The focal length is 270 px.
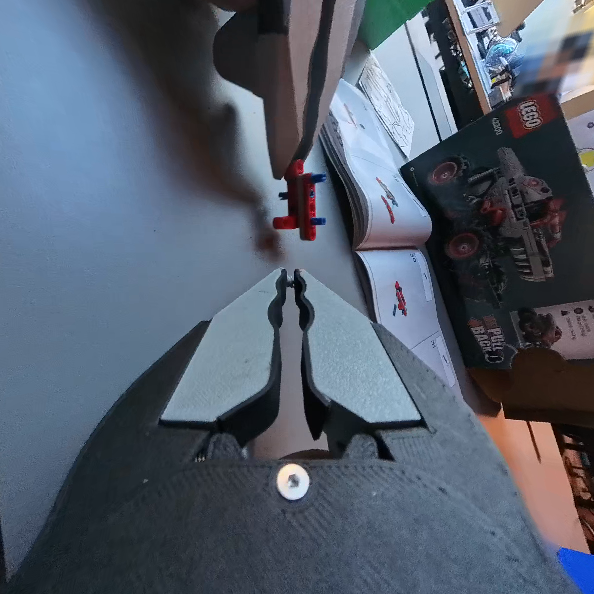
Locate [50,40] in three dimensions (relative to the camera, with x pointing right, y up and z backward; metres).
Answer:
(-0.105, 0.110, -0.113)

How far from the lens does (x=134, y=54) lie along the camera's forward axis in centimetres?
13.7

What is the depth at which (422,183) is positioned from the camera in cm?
32.7

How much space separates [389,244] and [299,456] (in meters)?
0.20

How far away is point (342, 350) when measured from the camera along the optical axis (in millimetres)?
85

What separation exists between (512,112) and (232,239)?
0.30 m

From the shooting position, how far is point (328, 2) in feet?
0.44

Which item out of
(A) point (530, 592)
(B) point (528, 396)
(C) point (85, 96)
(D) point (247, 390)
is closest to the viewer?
(A) point (530, 592)

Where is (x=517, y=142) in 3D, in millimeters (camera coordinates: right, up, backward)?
(211, 148, -263)

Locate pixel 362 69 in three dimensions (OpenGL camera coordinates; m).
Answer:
(0.081, 0.283, -0.337)

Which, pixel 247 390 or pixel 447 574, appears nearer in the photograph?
pixel 447 574

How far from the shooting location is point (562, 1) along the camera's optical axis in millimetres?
3467

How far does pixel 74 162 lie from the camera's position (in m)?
0.11

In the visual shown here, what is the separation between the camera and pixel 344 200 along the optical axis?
23.7 cm

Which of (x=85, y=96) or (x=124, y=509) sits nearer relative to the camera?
(x=124, y=509)

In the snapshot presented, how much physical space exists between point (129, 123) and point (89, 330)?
10.0 centimetres

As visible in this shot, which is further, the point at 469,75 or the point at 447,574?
the point at 469,75

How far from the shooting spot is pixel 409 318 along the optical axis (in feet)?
0.85

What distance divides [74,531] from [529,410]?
46.9 cm

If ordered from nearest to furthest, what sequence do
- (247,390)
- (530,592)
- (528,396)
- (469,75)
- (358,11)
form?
(530,592) → (247,390) → (358,11) → (528,396) → (469,75)

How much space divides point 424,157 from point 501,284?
169 millimetres

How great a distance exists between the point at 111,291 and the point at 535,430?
25.66 inches

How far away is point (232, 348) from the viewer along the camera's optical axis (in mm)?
84
